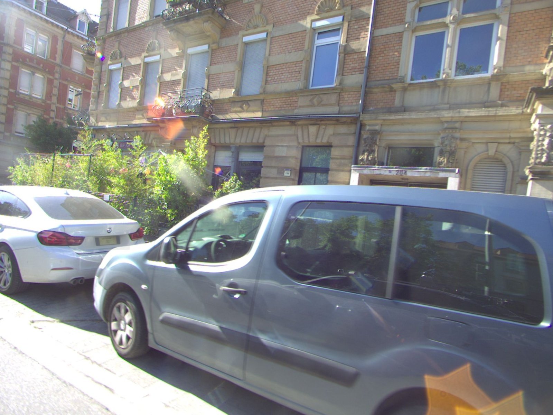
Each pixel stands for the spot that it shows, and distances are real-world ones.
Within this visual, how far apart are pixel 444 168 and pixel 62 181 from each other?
507 inches

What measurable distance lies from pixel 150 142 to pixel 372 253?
14551 mm

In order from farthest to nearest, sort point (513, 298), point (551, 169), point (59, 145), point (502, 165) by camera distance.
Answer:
1. point (59, 145)
2. point (502, 165)
3. point (551, 169)
4. point (513, 298)

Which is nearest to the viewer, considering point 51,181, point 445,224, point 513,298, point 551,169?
point 445,224

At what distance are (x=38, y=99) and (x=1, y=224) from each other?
106ft

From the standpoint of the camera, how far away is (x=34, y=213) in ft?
14.9

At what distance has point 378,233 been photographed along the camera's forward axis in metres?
2.15

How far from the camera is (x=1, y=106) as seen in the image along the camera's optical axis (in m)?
27.8

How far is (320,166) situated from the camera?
11175mm

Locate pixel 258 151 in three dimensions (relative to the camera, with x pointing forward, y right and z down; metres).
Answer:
(12.28, -0.64, -1.93)

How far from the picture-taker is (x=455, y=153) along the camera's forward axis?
8710 mm

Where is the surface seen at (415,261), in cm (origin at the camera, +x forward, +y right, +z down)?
(197, 79, 30)

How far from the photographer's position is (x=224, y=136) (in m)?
12.8

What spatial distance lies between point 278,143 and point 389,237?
9.70 meters

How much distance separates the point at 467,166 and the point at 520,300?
754cm

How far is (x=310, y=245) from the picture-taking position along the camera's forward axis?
2383 millimetres

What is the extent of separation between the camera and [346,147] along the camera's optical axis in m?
10.4

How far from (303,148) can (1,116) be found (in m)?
29.6

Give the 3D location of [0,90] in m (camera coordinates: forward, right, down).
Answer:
(27.79, -23.10, -9.41)

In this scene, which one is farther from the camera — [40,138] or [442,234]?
[40,138]

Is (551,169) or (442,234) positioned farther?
(551,169)

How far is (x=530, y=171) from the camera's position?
23.3 ft

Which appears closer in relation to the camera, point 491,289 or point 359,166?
point 491,289
